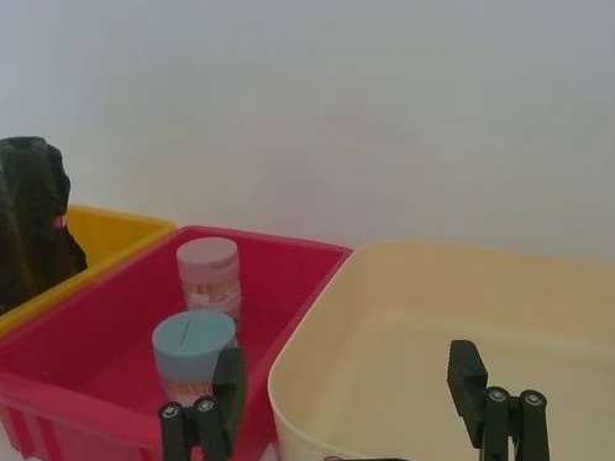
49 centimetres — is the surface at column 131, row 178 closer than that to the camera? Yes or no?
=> no
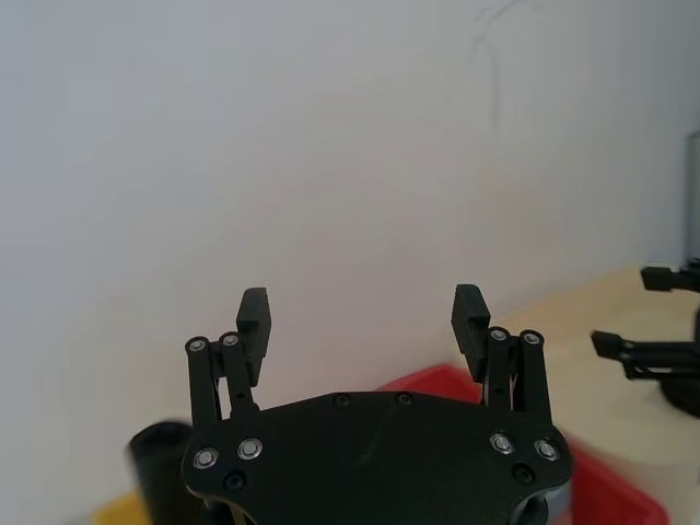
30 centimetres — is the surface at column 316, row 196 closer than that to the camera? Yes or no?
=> no
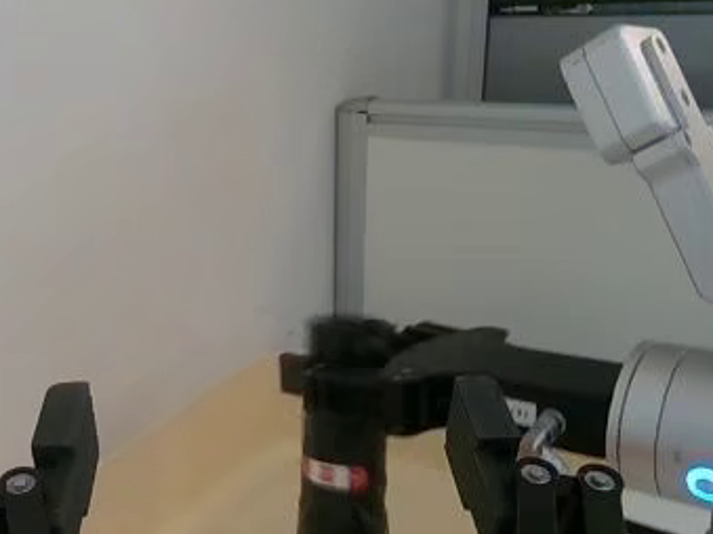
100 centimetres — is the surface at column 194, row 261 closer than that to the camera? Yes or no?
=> yes
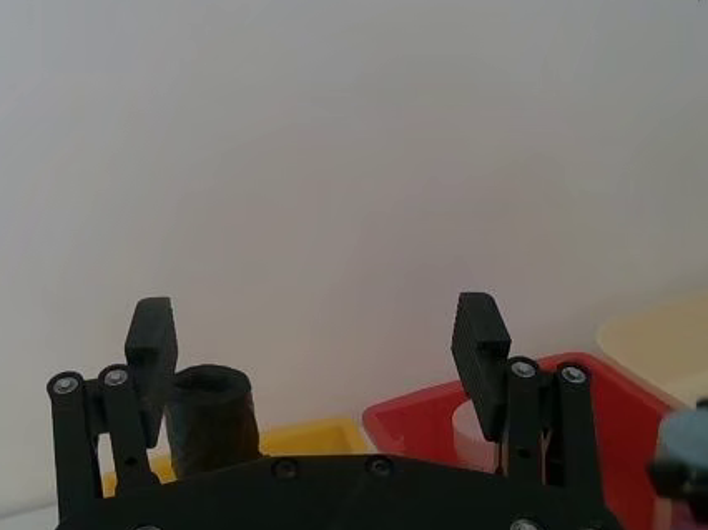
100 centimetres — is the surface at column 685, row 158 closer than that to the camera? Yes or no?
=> yes
